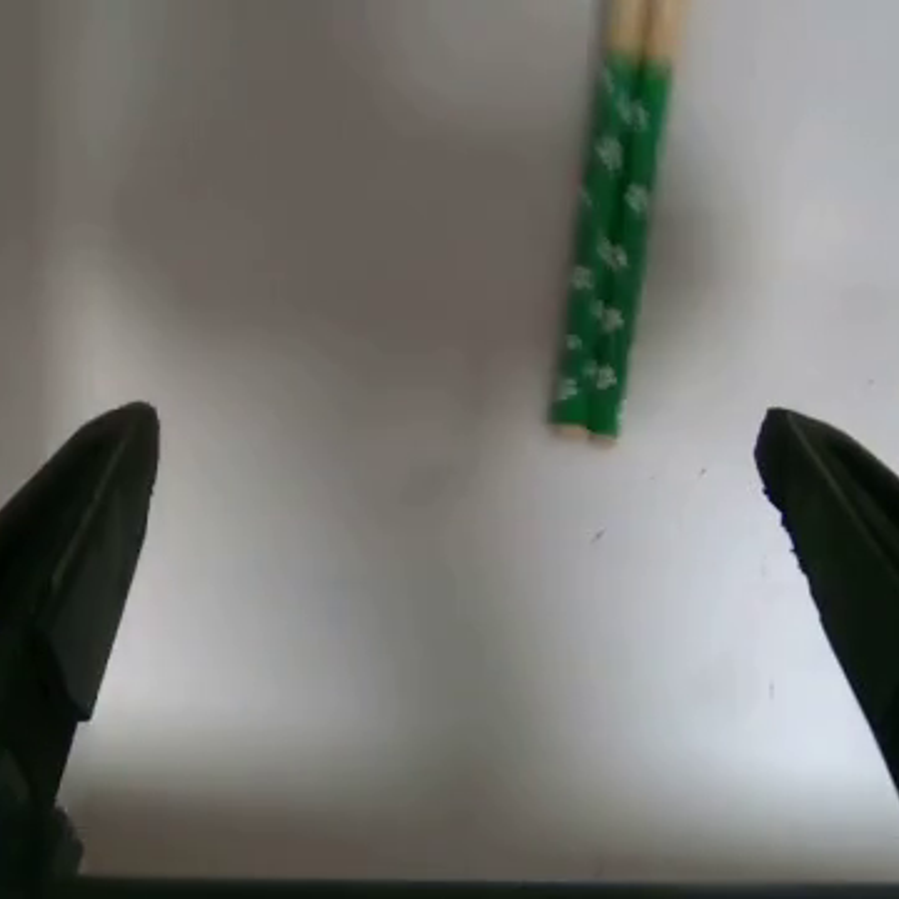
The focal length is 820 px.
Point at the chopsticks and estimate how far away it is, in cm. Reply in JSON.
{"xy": [613, 298], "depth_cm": 18.0}
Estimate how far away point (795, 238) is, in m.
0.177
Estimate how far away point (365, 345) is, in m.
0.189
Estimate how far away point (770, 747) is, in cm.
20.2
